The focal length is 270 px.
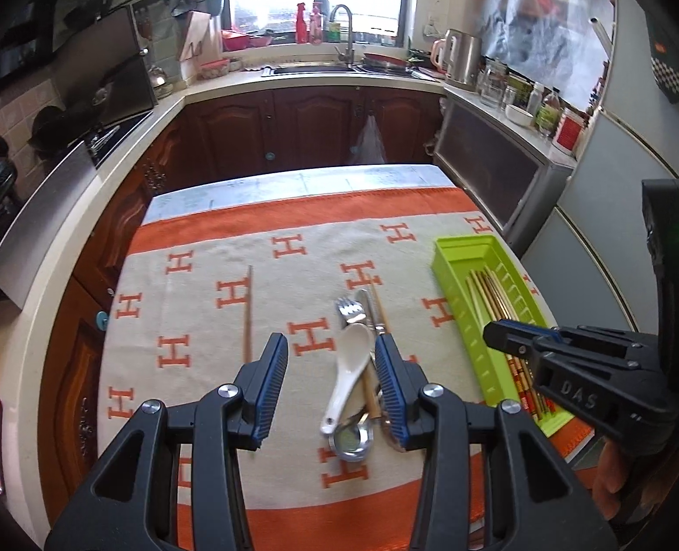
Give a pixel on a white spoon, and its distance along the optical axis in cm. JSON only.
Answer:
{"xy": [350, 372], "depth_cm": 27.5}

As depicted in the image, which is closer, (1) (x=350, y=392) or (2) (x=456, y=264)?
(1) (x=350, y=392)

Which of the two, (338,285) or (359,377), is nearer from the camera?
(359,377)

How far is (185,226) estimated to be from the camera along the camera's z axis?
40.8 centimetres

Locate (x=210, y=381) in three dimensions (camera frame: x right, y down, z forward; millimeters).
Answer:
(-144, 122, 261)

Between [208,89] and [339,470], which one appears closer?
[339,470]

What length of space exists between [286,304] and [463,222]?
0.346m

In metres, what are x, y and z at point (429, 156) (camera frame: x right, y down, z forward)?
(0.445, -0.580, 1.174)

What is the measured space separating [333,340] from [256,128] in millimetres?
948

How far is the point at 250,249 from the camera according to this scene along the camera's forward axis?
384 mm

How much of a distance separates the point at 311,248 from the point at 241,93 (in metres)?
0.812

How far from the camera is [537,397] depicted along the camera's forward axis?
25.0 cm

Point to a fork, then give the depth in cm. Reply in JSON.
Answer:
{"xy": [350, 311], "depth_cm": 32.5}

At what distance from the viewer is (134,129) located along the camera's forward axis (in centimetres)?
51.7

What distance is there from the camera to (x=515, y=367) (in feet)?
0.918

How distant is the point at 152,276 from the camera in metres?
0.341

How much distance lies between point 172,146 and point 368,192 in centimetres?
70.8

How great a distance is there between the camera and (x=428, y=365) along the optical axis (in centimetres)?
29.1

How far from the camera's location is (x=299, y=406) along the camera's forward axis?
0.256 m
